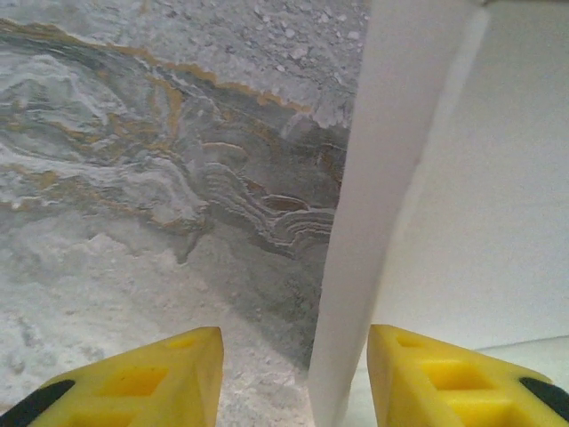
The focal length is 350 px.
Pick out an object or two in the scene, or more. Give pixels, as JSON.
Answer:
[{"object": "paper box", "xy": [382, 178]}]

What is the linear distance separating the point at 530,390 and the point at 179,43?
13.4 cm

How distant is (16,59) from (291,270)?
116 millimetres

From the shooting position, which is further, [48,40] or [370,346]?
[48,40]

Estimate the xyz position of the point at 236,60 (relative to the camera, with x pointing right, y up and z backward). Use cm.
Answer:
(-1.9, 5.5, -12.4)

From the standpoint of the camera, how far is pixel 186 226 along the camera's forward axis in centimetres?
12.4

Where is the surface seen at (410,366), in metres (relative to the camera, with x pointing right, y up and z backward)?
(0.024, -0.029, -0.067)

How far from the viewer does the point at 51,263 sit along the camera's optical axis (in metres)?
0.116

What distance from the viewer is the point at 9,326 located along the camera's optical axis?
11.5 cm

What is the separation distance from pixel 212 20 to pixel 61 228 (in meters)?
0.089

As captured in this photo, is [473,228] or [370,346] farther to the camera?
[473,228]

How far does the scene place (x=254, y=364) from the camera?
5.12 inches

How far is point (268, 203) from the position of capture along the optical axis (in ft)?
0.421

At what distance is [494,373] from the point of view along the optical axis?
6.4cm

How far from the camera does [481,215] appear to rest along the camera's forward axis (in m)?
0.133

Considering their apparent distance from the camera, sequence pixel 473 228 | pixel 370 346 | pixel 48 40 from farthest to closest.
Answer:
pixel 473 228, pixel 48 40, pixel 370 346

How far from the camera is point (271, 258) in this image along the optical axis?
129 mm

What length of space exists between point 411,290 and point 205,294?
0.077 meters
